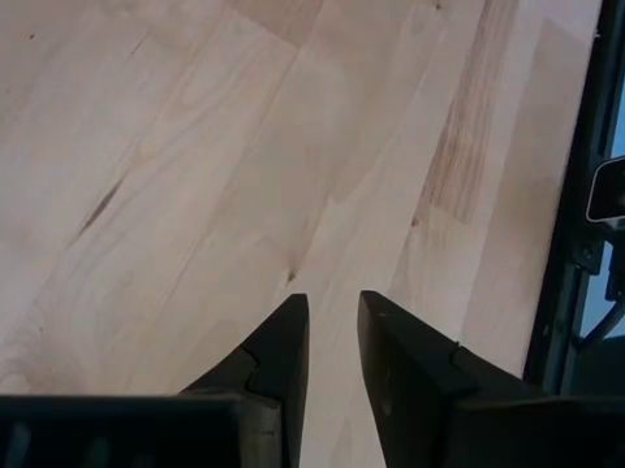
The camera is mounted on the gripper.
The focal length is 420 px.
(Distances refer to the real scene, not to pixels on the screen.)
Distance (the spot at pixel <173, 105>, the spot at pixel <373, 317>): 0.15 metres
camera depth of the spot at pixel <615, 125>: 0.32 metres
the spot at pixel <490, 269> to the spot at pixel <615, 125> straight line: 0.17 metres
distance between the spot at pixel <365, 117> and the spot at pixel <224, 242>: 0.11 metres
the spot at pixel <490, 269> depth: 0.25 metres
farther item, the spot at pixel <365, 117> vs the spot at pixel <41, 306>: the spot at pixel <365, 117>
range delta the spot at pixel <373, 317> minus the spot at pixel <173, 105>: -0.11 metres
